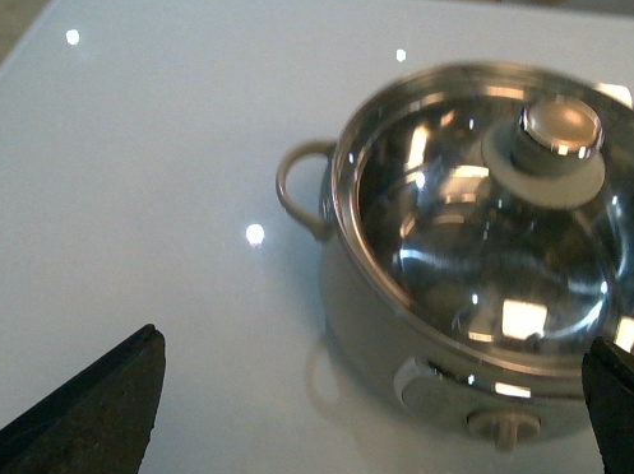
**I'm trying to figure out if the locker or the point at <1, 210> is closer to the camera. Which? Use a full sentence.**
No locker in view, so I can't say.

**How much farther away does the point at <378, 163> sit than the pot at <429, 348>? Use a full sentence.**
The difference in camera distance, the point at <378, 163> minus the pot at <429, 348>, is 88 millimetres.

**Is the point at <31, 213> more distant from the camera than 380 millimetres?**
yes

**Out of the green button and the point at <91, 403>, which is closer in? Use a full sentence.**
I'd need a view that shows the green button, and this one doesn't.

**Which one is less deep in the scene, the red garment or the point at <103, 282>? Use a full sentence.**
I can't tell, because I don't see any red garment.

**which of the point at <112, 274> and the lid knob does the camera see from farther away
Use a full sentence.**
Measured from the camera, the farther of the point at <112, 274> and the lid knob is the point at <112, 274>.

